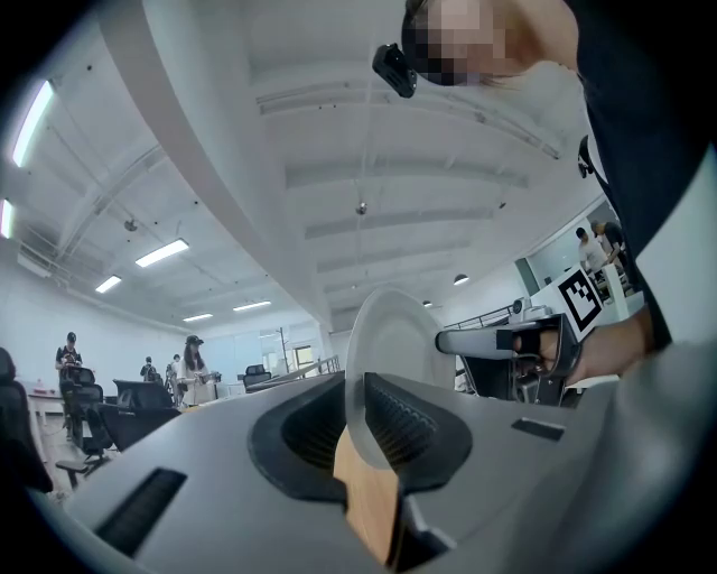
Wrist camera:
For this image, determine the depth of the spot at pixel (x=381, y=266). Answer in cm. That's 588 cm.
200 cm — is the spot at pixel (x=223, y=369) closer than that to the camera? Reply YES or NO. NO
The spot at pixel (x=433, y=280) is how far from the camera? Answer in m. Its depth is about 7.81 m.
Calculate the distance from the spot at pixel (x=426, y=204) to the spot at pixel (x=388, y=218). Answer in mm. About 1031 mm.
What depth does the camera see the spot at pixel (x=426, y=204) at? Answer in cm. 382 cm.
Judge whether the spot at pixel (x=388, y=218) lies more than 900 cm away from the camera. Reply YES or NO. NO
